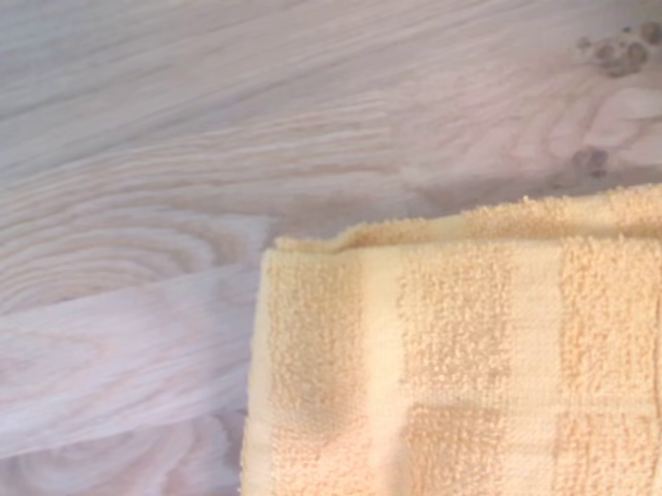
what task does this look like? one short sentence It looks like folding or handling a yellow towel, though no gripper is in view.
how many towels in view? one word One
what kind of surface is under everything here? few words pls light wood-grain surface
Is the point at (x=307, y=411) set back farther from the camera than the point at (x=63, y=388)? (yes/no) no
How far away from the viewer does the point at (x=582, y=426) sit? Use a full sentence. From the lens, the point at (x=582, y=426) is about 181 millimeters away.
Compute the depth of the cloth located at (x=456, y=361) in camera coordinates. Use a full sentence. The z-distance from the camera to the cloth located at (x=456, y=361) is 187 millimeters.
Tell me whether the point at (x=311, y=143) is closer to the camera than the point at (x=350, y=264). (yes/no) no
